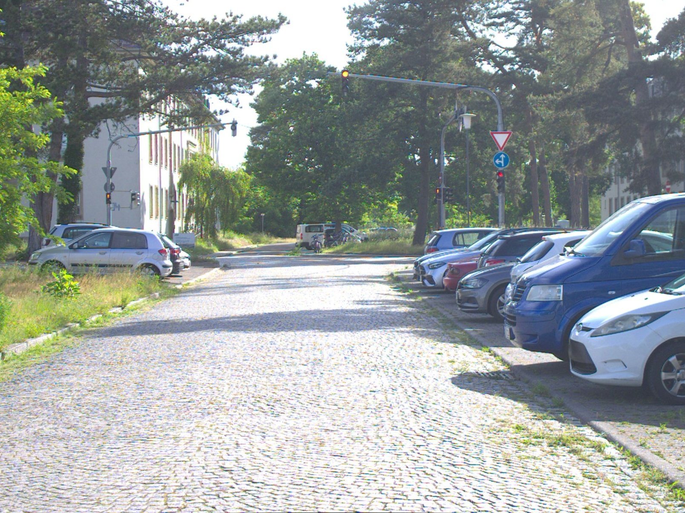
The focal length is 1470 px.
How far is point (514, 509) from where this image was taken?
8.10 meters

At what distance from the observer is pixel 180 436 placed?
1088 centimetres

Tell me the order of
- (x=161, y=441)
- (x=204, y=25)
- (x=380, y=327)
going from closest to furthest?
(x=161, y=441)
(x=380, y=327)
(x=204, y=25)

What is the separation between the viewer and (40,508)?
26.4 feet

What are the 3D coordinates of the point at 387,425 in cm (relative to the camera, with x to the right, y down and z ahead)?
(36, 134, 1175)

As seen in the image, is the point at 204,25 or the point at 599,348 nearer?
the point at 599,348

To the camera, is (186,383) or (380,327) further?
(380,327)

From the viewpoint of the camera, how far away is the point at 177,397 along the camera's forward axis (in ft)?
43.2

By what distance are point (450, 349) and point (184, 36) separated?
39.4 metres

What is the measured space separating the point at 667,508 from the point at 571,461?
1802mm

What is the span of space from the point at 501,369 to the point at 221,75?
41736 millimetres

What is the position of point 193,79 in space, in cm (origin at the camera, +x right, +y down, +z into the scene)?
(-565, -668, 5566)

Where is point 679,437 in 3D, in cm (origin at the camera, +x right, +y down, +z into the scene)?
(258, 138, 1126)

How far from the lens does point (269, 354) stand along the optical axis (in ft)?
57.4

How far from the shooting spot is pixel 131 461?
31.8 ft

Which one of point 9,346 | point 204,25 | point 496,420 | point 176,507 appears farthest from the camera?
point 204,25

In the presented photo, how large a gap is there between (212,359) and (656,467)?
7811mm

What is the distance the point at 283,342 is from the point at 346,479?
34.2ft

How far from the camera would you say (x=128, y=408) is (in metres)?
12.5

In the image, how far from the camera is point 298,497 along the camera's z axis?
8.26 meters

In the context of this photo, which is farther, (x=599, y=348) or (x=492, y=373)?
(x=492, y=373)

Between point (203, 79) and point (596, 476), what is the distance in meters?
47.0

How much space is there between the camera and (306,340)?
19.4m
